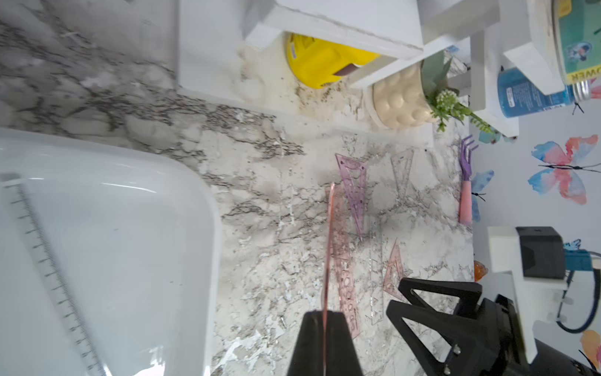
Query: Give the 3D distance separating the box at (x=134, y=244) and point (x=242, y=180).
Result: about 0.108 m
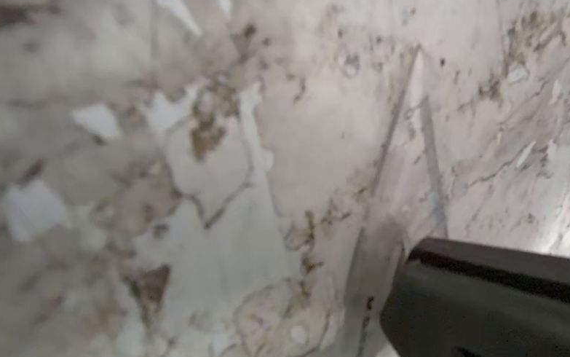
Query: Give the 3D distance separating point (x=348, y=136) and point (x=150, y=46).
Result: about 0.038 m
